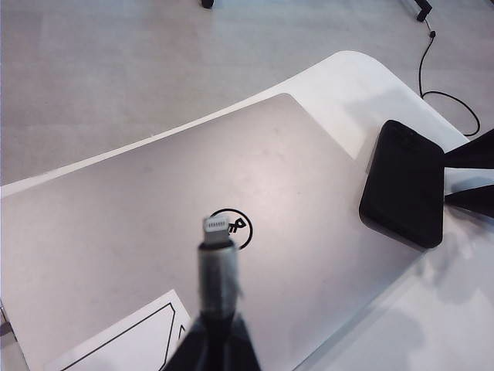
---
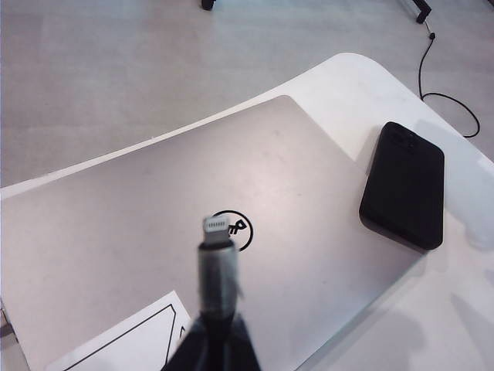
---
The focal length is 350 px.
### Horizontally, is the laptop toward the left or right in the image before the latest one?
Left.

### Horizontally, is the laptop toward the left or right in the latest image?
Left.

